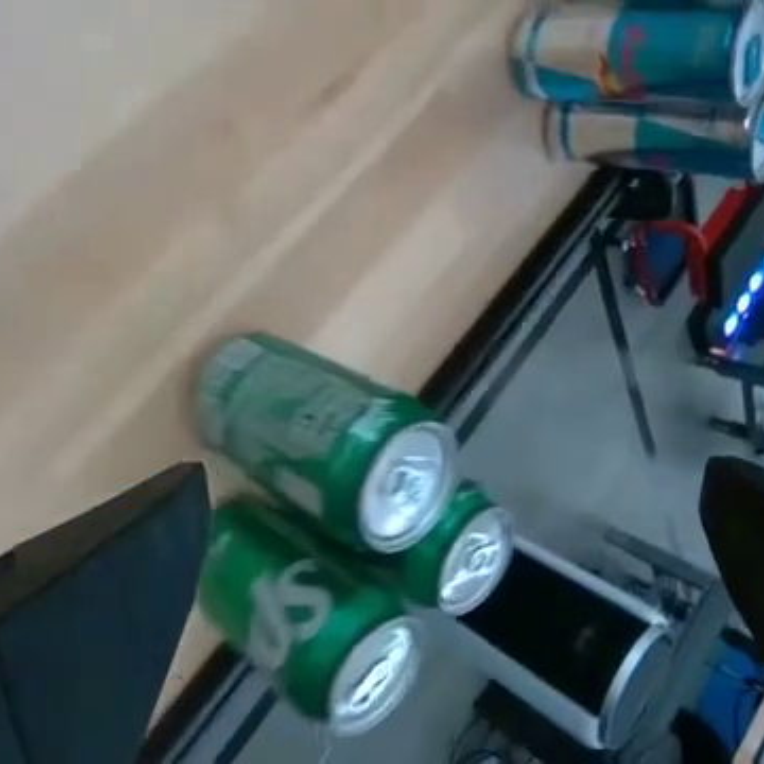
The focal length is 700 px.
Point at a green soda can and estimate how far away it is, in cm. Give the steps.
Position in the image: (317, 624)
Edges: (263, 670), (339, 562)
Apparent span = sqrt((339 - 263)**2 + (670 - 562)**2) = 132 px
Actual span ~ 5.6 cm
Depth = focal length * actual span / apparent span = 700 * 5.6 / 132 = 29.7 cm
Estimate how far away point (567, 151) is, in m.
0.465
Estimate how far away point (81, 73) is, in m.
0.256
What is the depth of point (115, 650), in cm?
8.0
